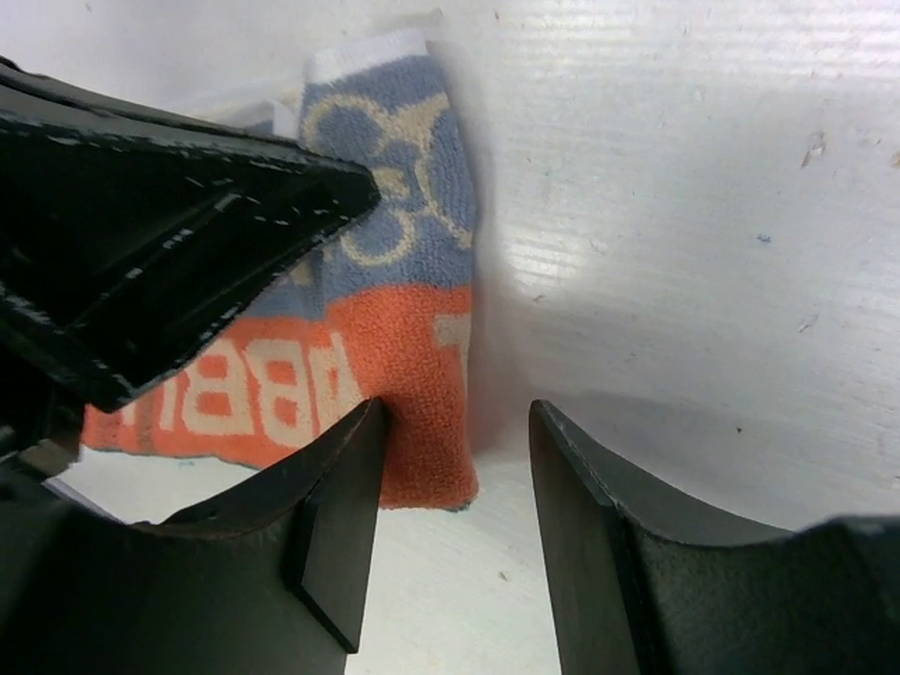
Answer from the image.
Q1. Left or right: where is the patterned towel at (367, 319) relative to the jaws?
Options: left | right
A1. left

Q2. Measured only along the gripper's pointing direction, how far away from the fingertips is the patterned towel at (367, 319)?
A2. 0.022 m.

